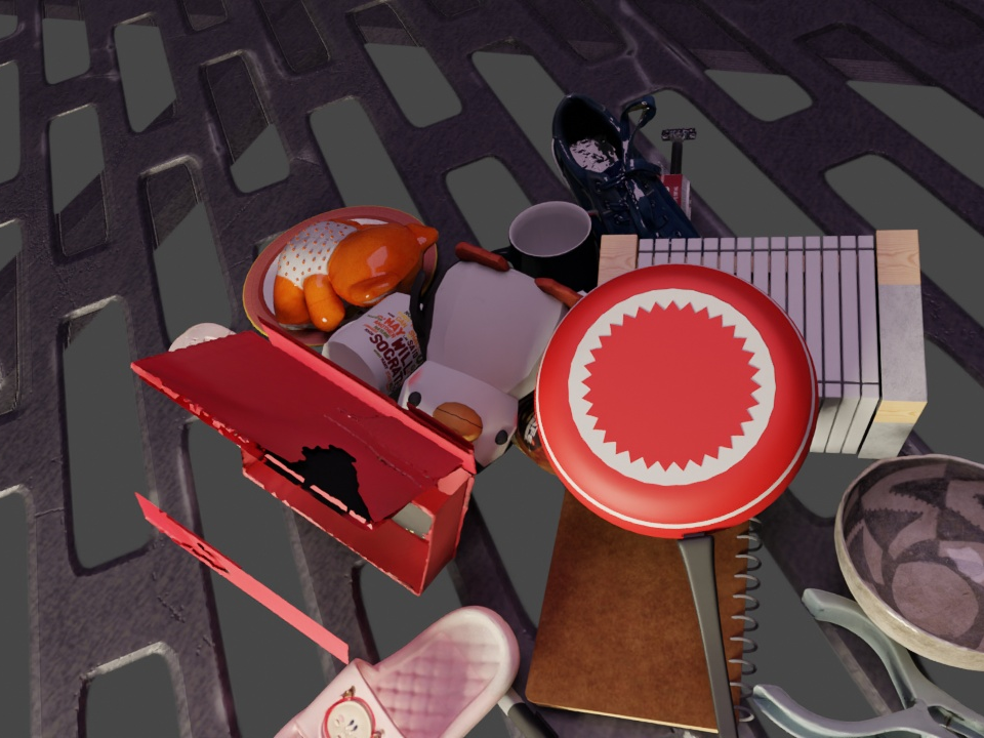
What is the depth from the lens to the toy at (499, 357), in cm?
81.5
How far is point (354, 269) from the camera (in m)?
0.962
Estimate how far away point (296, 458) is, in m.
0.657
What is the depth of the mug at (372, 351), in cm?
91.5
